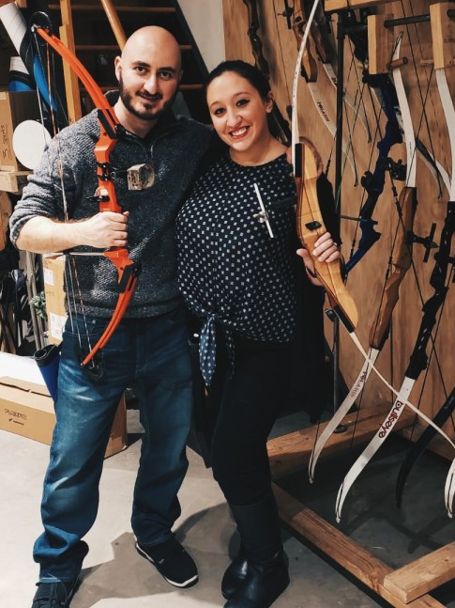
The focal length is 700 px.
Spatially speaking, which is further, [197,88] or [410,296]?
[197,88]

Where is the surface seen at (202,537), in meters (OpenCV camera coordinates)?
(-0.08, 0.76, 2.28)

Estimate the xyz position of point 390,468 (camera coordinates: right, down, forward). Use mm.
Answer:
(622, 627, 2724)

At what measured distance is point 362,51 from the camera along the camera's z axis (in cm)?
228

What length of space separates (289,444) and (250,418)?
92 centimetres

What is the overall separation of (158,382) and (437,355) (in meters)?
1.29

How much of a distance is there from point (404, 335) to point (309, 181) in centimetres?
148

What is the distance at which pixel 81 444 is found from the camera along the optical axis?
186 centimetres

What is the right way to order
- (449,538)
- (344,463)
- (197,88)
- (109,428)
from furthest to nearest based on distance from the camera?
(197,88) → (344,463) → (449,538) → (109,428)

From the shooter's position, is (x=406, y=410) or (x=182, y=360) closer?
(x=182, y=360)

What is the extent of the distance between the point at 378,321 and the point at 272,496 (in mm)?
634

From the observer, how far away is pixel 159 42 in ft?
5.34

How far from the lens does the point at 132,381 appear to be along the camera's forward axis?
1.94 metres

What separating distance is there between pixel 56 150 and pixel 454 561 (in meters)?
1.54

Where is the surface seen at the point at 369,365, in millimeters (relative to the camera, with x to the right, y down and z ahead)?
(420, 181, 2107)

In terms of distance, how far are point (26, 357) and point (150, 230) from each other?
1.96m

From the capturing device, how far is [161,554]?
6.87 ft

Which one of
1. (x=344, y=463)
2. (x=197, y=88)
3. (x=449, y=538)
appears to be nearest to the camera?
(x=449, y=538)

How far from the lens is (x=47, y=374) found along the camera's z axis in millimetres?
2111

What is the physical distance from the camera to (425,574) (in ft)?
6.37

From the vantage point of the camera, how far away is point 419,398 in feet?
9.52

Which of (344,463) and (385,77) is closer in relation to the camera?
(385,77)

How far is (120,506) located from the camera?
2475 mm
